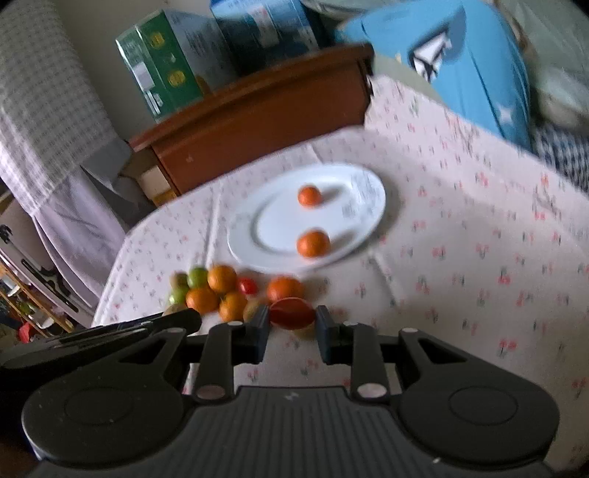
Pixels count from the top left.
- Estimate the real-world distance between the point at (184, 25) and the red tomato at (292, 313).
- That's roughly 55 centimetres.
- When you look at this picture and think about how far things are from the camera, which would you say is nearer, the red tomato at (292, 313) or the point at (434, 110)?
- The red tomato at (292, 313) is the nearer one.
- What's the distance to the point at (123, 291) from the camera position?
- Approximately 38 centimetres.
